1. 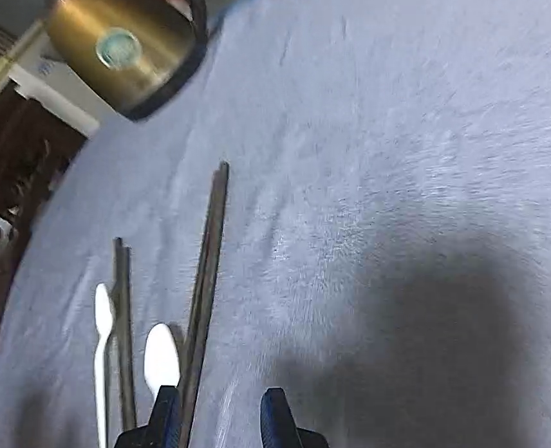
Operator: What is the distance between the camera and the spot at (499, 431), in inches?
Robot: 4.9in
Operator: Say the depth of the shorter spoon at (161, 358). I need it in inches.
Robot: 9.5in
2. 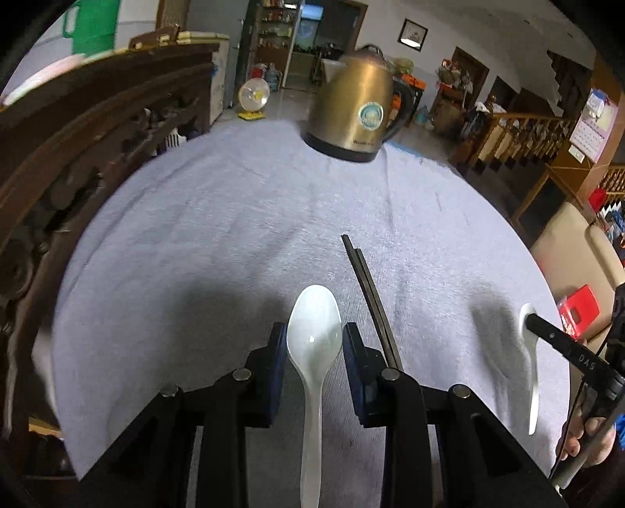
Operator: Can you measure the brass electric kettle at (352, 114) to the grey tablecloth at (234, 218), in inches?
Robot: 10.8in
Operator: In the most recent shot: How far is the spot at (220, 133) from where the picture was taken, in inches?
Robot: 15.8in
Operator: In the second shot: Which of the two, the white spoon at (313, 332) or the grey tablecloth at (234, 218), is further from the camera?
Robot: the grey tablecloth
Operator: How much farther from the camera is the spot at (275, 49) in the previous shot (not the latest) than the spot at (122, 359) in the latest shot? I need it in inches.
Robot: 10.1in
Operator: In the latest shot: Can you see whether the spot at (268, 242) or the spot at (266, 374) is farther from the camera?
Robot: the spot at (268, 242)
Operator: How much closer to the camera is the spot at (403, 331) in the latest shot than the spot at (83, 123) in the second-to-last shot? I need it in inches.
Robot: 53.1in
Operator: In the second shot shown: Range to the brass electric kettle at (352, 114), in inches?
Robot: 13.7in
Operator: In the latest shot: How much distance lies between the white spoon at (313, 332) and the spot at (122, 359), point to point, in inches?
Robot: 6.4in
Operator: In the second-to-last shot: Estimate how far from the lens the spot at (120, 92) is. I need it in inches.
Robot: 18.5in
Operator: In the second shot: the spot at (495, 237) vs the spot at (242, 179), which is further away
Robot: the spot at (495, 237)
